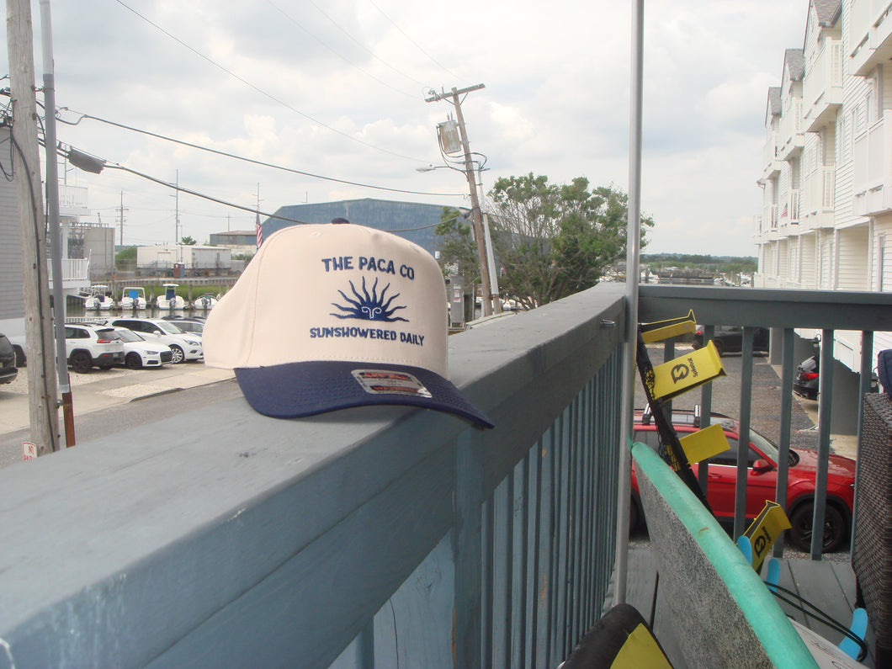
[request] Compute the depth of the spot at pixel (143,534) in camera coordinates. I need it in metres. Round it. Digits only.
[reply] 2.1
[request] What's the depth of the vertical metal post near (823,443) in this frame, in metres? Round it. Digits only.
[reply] 3.7
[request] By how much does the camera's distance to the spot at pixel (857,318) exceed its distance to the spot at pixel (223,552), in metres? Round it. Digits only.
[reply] 1.6
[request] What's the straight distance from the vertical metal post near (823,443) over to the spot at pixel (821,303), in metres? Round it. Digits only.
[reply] 0.5
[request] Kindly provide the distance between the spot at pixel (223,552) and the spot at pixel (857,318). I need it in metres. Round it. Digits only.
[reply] 2.6
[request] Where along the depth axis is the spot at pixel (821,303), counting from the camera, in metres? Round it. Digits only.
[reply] 3.8
